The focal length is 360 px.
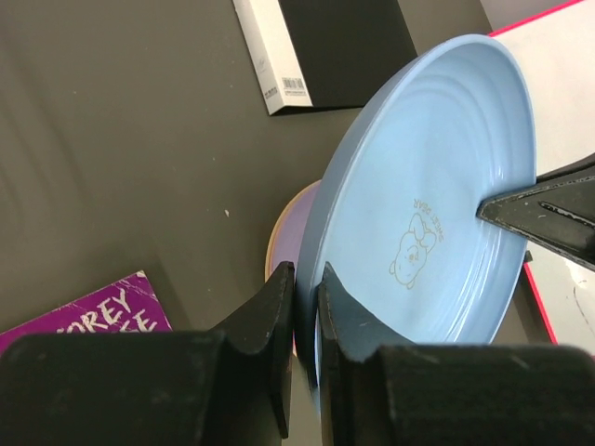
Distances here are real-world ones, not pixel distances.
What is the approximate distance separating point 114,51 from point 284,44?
162mm

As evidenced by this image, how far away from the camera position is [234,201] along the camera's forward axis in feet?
1.092

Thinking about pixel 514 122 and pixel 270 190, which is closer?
pixel 514 122

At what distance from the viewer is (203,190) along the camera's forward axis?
0.322m

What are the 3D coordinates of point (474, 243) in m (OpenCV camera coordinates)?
(0.113, 0.013, 0.238)

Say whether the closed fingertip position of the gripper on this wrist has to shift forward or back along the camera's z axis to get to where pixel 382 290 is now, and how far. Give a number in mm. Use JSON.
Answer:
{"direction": "forward", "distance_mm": 36}

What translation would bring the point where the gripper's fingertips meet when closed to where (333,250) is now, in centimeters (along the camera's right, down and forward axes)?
(1.2, -0.8, 0.2)

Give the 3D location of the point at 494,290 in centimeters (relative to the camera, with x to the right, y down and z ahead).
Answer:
(12.8, 4.5, 24.1)

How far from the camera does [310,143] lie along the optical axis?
1.250ft

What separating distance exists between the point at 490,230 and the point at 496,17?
0.508m

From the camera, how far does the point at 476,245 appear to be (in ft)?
0.784

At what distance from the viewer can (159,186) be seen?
307mm

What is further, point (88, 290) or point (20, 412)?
point (88, 290)

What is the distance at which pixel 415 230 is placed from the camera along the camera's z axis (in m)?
0.194

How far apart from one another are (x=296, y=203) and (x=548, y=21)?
0.406 metres

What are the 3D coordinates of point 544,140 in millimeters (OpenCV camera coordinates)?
(299, -102, 444)

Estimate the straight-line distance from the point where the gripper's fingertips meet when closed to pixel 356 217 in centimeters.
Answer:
3.3

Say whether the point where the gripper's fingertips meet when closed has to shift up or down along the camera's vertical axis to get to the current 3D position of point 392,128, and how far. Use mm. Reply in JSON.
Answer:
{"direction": "up", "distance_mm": 61}

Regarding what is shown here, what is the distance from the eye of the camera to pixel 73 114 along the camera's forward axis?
289 mm

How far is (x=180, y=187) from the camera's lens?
0.314 meters

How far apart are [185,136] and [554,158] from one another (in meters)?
0.430

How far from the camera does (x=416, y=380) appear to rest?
3.1cm

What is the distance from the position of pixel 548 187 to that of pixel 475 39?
119mm

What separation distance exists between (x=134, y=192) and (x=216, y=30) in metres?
0.188

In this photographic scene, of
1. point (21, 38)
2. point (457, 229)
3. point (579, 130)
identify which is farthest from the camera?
point (579, 130)

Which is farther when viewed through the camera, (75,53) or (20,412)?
(75,53)

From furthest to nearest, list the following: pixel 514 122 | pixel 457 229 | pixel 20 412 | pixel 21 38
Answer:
pixel 21 38 → pixel 457 229 → pixel 514 122 → pixel 20 412
